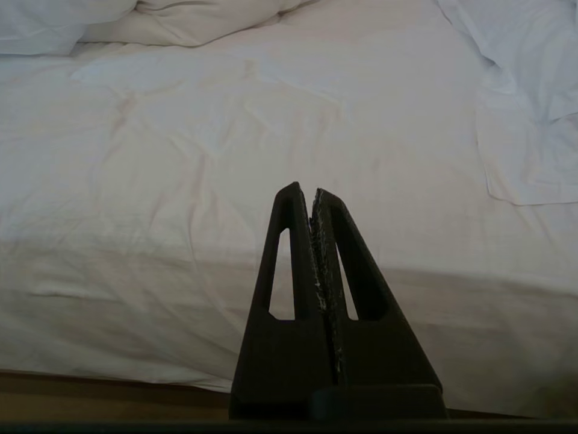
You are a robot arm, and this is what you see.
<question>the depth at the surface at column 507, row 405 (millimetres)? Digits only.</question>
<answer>418</answer>
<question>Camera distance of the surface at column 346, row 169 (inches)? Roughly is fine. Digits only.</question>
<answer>16</answer>
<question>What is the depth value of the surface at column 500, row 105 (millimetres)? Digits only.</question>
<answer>461</answer>
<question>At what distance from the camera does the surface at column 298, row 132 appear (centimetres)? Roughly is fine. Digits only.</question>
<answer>45</answer>
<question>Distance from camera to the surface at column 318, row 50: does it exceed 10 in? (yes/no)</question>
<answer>Yes.</answer>
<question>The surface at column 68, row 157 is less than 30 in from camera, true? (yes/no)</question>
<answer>Yes.</answer>
